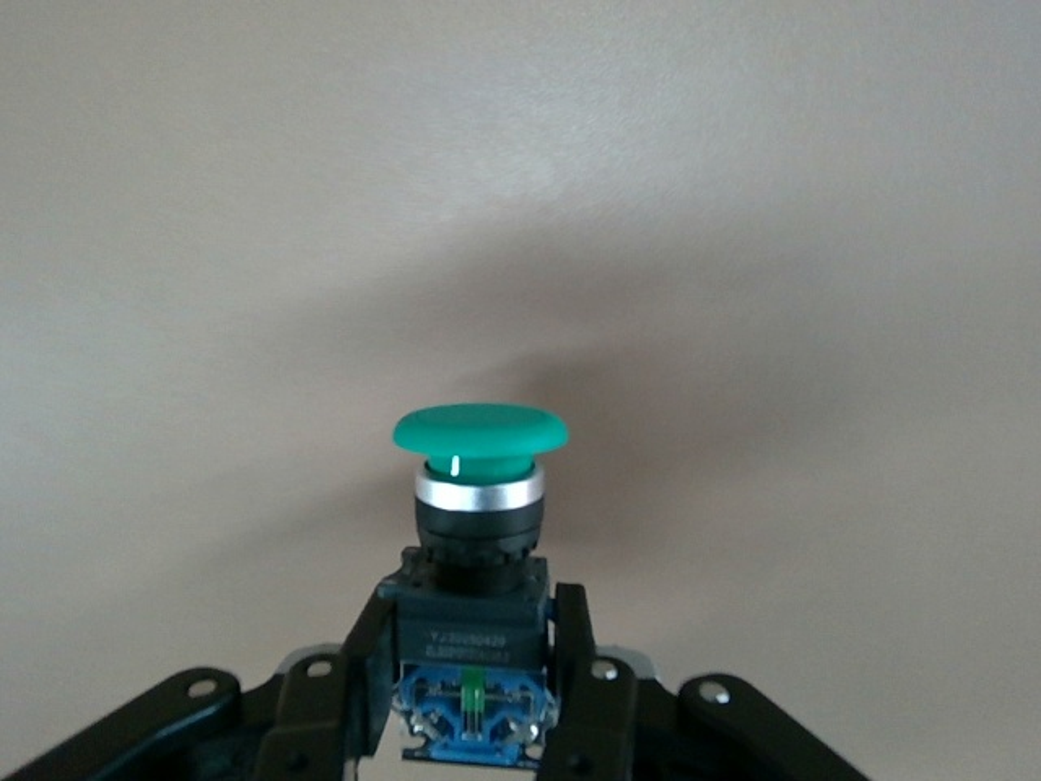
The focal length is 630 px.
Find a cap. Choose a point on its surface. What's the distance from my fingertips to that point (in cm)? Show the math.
Where the fingertips would meet: at (483, 622), depth ~ 16.4 cm
Cap: at (479, 430), depth ~ 13.4 cm
Ahead = object depth - fingertip depth = 13.4 - 16.4 = -3.0 cm
Right of the fingertips ~ 0.1 cm
Down from the fingertips ~ -5.2 cm
Total distance = sqrt(ahead**2 + right**2 + down**2) = sqrt((-3.0)**2 + 0.1**2 + (-5.2)**2) = 6.0 cm
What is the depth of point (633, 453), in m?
0.244
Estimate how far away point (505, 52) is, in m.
0.210
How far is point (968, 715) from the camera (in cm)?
26.8
